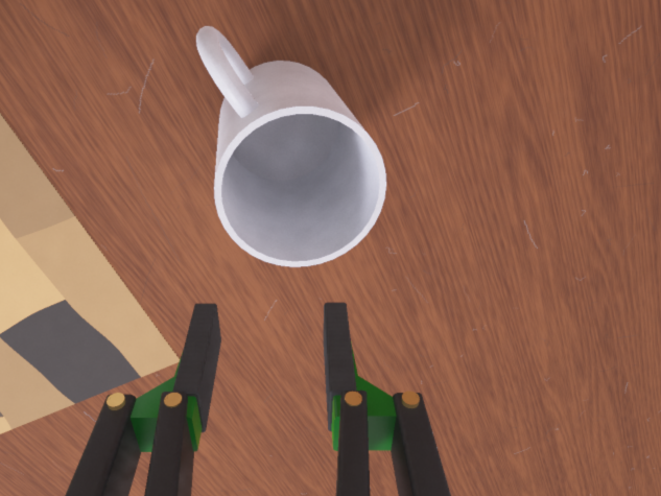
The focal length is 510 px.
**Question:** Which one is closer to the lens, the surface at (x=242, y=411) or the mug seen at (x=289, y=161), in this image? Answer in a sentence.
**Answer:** The nearer one is the mug seen at (x=289, y=161).

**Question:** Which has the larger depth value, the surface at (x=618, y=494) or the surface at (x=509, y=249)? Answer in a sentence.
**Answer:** The surface at (x=618, y=494) is more distant.

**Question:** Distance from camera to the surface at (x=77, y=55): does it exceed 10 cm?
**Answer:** yes

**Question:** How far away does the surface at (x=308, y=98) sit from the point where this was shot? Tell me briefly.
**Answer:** Maybe 22.2 cm.

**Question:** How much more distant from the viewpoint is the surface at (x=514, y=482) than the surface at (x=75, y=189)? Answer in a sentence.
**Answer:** It's 23.2 cm deeper.

